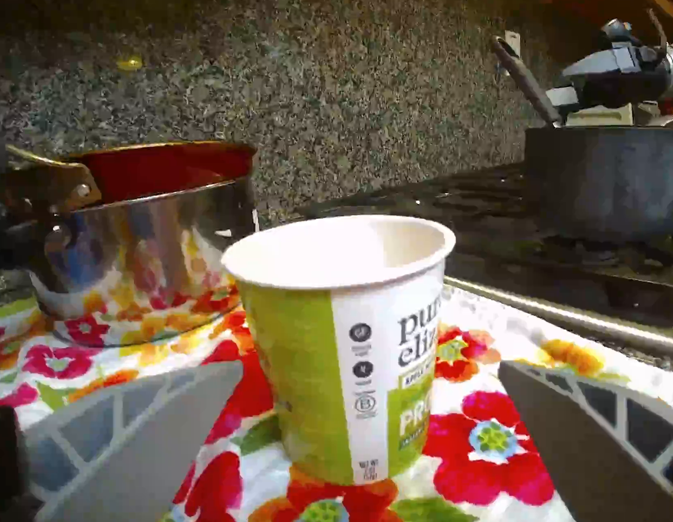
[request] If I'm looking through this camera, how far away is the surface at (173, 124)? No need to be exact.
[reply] About 0.52 metres.
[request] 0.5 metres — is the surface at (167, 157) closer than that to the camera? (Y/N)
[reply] Y
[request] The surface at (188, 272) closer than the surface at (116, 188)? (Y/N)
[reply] N
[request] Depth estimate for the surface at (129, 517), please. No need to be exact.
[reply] I'd estimate 0.07 metres.
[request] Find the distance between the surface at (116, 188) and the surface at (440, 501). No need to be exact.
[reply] Estimated: 0.24 metres.
